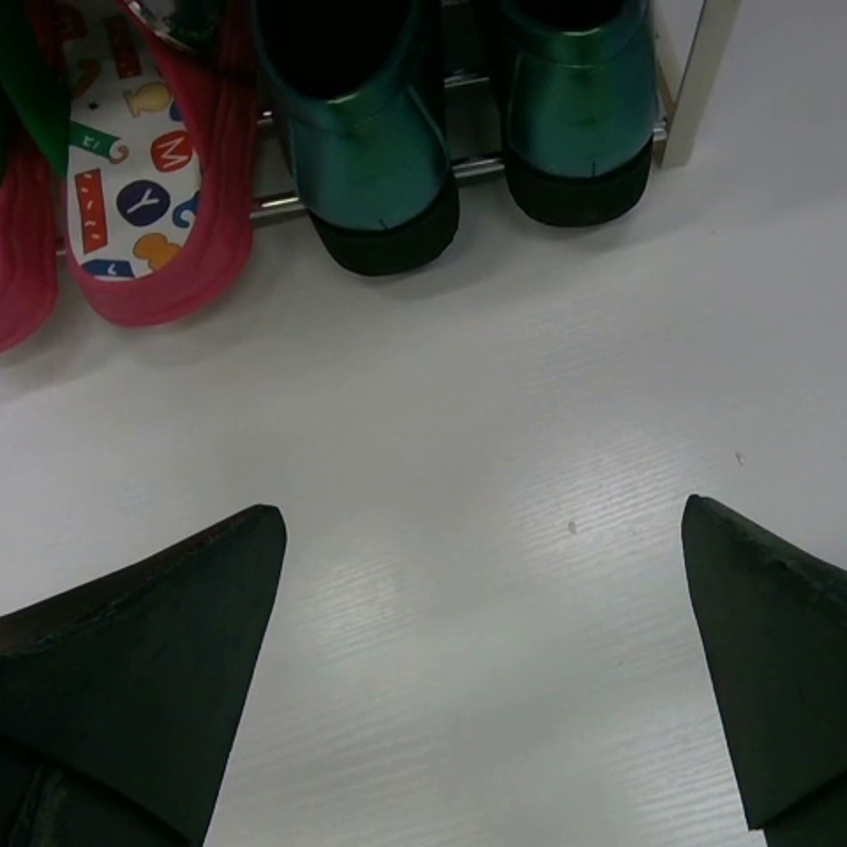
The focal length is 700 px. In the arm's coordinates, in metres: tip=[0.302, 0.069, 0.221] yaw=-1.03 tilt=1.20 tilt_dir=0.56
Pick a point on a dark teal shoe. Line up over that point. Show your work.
Dark teal shoe: at (353, 69)
Going straight down, the gripper lands at: (520, 599)
Gap right in the image ≈ -0.055 m
Gap up in the image ≈ 0.187 m
Image right, in the arm's axes = (cos(yaw), sin(yaw)) = (cos(-1.03), sin(-1.03)) = (0.515, -0.857)
Image up, in the arm's axes = (-sin(yaw), cos(yaw)) = (0.857, 0.515)
Move = gap right · image right + gap up · image up = -0.055 · (0.515, -0.857) + 0.187 · (0.857, 0.515) = (0.132, 0.143) m
Goal = tip + move = (0.302, 0.069) + (0.132, 0.143) = (0.434, 0.212) m
Length of the move = √(0.132² + 0.143²) = 0.195 m
Lined up before the move (within 0.02 m)? 0.195 ≥ 0.02, so no
